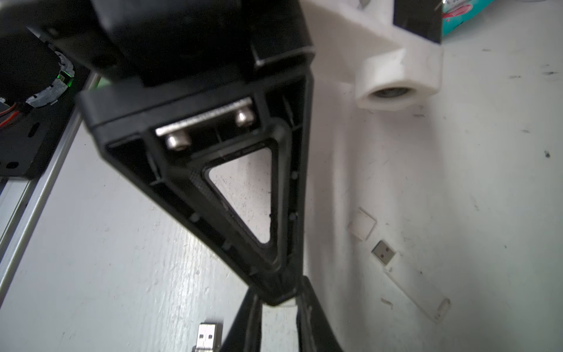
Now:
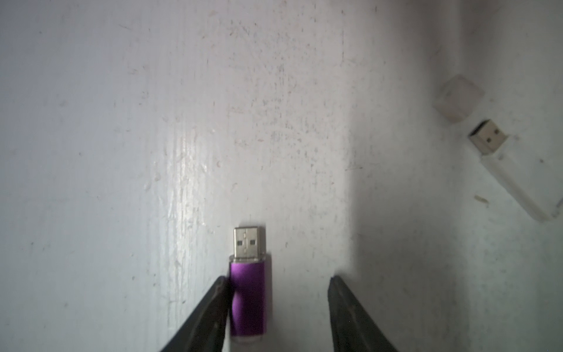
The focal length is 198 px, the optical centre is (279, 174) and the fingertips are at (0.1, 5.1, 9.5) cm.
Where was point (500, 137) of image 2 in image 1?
[390, 254]
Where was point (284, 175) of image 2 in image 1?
[242, 281]
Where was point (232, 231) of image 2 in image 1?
[198, 326]
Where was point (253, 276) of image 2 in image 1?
out of view
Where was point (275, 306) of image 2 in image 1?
out of view
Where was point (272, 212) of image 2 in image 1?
[230, 310]
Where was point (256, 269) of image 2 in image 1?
out of view
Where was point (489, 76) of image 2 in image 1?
[383, 207]
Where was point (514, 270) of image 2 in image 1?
out of view
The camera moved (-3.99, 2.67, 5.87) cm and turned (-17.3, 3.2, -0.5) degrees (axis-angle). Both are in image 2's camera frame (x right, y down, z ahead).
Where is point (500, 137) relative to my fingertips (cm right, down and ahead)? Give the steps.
Same point in image 1: (390, 254)
Lens distortion: small
Corrected for the turn = (390, 254) rotated by (17.3, -3.2, 0.5) degrees = (368, 190)
Shift in x = 368 - 500 = -132 px
Pixels from centre = 368 - 279 = 89 px
Depth = (focal length × move right - pixels from centre × move ahead) / shift = (198 × (-3.99) - 89 × 5.87) / (-132) = (-790.02 - 522.43) / (-132) = -1312.45 / (-132) = 9.9 cm
Right of the camera ≈ 11.1 cm
Down from the camera ≈ -1.7 cm
Offset = (right, down, depth) - fingertips = (11.1, -1.7, 9.9) - (0.1, 5.1, 9.5) = (11.0, -6.8, 0.4) cm
Between the fingers? no
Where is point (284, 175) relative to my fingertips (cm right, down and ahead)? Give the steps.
Same point in image 1: (242, 281)
Lens distortion: small
Corrected for the turn = (242, 281) rotated by (17.3, -3.2, 0.5) degrees = (234, 213)
Shift in x = 234 - 284 = -50 px
Pixels from centre = 234 - 279 = -45 px
Depth = (focal length × move right - pixels from centre × move ahead) / shift = (198 × (-3.99) - (-45) × 5.87) / (-50) = (-790.02 - (-264.15)) / (-50) = -525.87 / (-50) = 10.5 cm
Right of the camera = (x - centre x) × depth / focal length = (284 - 279) × 10.5 / 198 = 0.3 cm
Down from the camera = (y - centre y) × depth / focal length = (175 - 174) × 10.5 / 198 = 0.1 cm
Offset = (right, down, depth) - fingertips = (0.3, 0.1, 10.5) - (0.1, 5.1, 9.5) = (0.2, -5.0, 1.0) cm
Between the fingers? no
